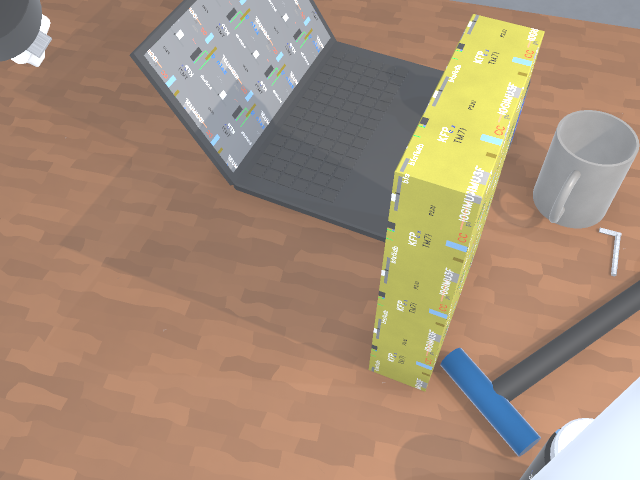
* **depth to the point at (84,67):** 38 in
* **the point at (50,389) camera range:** 26 in
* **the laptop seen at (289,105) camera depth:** 36 in
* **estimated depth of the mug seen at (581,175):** 29 in
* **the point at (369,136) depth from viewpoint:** 34 in
